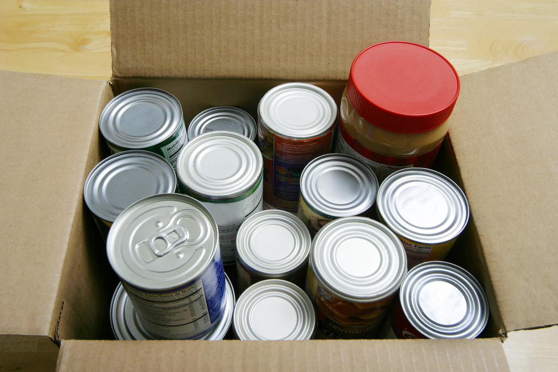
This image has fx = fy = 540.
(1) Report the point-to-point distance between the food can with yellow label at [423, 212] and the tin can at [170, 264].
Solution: about 0.201 m
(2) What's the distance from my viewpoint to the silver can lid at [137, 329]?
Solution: about 0.429 m
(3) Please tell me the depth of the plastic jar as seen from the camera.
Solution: about 0.420 m
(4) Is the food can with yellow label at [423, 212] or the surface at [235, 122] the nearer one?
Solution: the food can with yellow label at [423, 212]
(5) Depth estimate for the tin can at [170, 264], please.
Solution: about 0.361 m
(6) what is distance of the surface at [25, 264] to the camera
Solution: about 0.384 m
